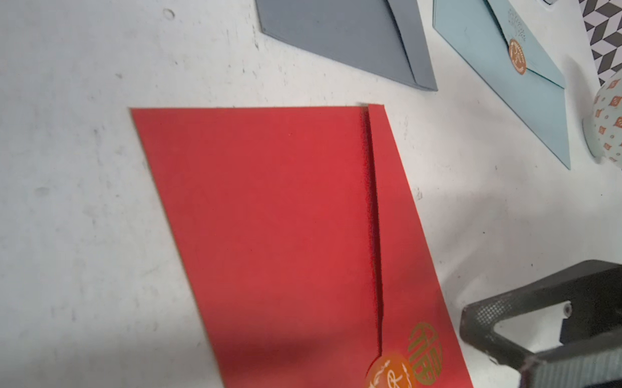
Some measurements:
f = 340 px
Along the optical axis, the spot at (359, 125) lies beyond the spot at (175, 64) by 4.2cm.
Checking the spot at (307, 370) against the spot at (326, 133), the one with less depth is the spot at (307, 370).
Looking through the camera, the spot at (585, 298) is about 14.0cm away.
The camera's distance to the spot at (396, 166) is greater than its distance to the spot at (60, 4) by 6.3cm.
The real-world distance between the spot at (175, 64) and the spot at (60, 4) is approximately 2.9cm.
